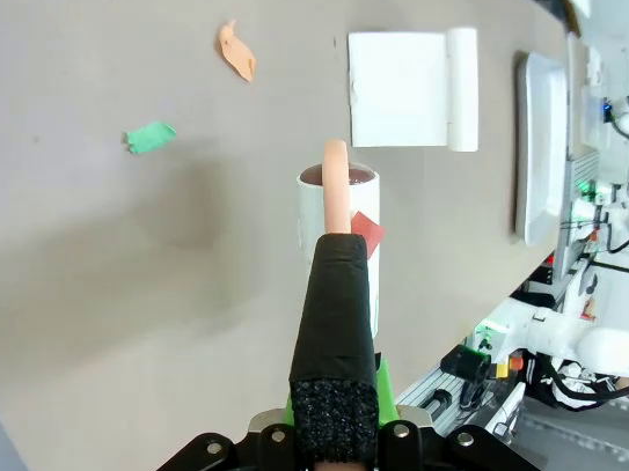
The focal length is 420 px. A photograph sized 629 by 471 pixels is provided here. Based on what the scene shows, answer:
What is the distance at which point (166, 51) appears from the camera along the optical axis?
9.42 inches

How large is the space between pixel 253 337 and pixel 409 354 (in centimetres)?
27.0

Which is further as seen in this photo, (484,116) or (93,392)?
(484,116)

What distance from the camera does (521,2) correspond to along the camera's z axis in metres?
0.624

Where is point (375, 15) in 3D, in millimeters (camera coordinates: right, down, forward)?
(60, -213, 366)

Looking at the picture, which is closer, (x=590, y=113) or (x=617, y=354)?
(x=617, y=354)

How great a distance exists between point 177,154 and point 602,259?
2.910 meters

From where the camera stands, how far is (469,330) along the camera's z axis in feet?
2.167

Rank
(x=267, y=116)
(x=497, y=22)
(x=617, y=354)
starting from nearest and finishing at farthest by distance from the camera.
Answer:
(x=267, y=116) → (x=497, y=22) → (x=617, y=354)

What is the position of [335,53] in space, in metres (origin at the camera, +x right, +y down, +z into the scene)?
(0.018, -0.156, 0.339)

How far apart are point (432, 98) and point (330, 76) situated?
91 mm

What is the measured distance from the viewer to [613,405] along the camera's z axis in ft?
10.097

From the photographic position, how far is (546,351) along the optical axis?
36.08 inches

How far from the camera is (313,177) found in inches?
8.14

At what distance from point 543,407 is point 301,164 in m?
4.029

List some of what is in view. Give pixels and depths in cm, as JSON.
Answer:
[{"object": "lint roller", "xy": [336, 214], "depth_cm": 16.9}]

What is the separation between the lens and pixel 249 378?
0.340 m

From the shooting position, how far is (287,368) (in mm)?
370
